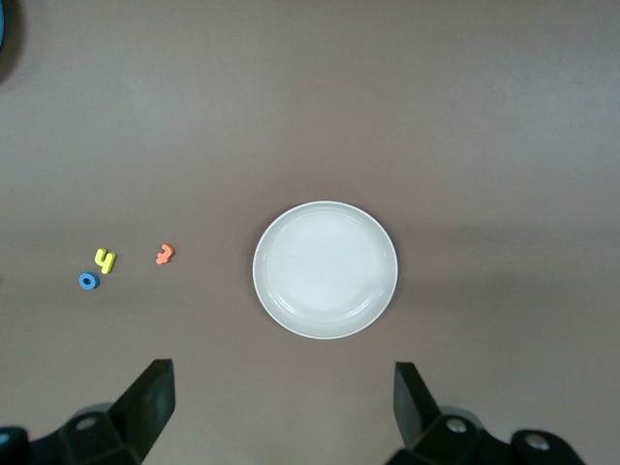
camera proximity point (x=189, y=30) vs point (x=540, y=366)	point (x=189, y=30)
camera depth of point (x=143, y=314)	56.4 centimetres
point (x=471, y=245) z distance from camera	52.4 centimetres
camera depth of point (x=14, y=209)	53.6 centimetres
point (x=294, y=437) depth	60.1 centimetres
